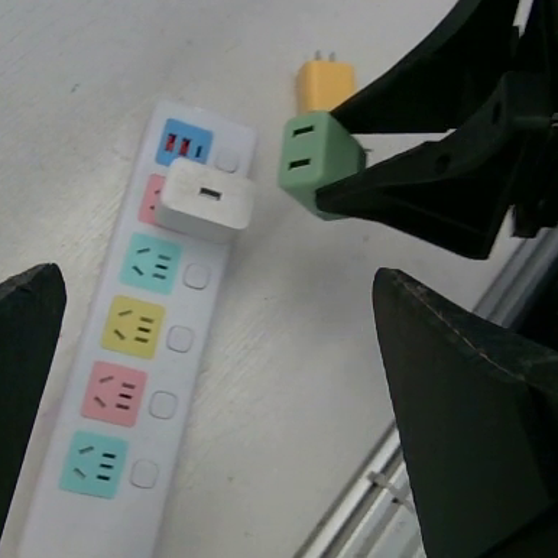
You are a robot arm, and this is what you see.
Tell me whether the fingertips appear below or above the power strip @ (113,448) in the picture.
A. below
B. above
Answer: B
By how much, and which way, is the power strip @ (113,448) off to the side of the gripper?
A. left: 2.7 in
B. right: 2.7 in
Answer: A
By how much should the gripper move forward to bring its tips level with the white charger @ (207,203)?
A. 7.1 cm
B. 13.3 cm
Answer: B
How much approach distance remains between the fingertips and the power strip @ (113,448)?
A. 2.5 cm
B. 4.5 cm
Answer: A
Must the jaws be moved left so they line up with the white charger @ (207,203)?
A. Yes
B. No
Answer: A
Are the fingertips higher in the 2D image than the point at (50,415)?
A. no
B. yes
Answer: B
